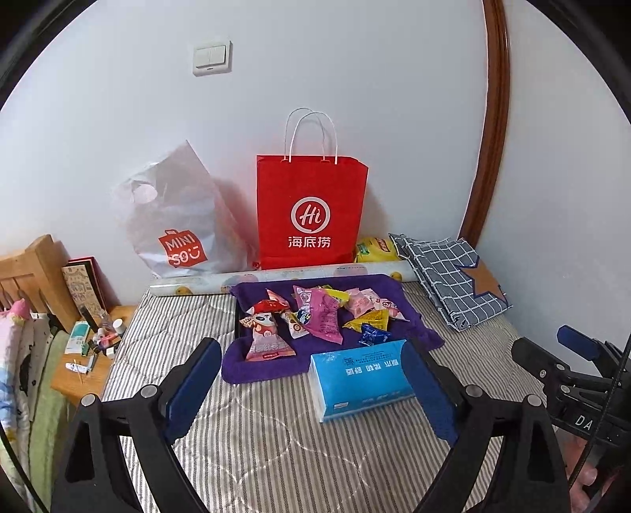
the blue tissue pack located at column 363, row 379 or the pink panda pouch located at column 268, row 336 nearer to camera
the blue tissue pack
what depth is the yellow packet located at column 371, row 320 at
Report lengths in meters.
The camera is 0.402 m from the yellow packet located at column 371, row 320.
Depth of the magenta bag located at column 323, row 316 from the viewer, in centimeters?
Maybe 41.0 cm.
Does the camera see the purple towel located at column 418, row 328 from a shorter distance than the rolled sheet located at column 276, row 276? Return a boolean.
True
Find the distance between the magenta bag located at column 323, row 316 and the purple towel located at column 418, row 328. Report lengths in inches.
Approximately 7.0 in.
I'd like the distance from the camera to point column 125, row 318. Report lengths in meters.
Maybe 0.624 m.
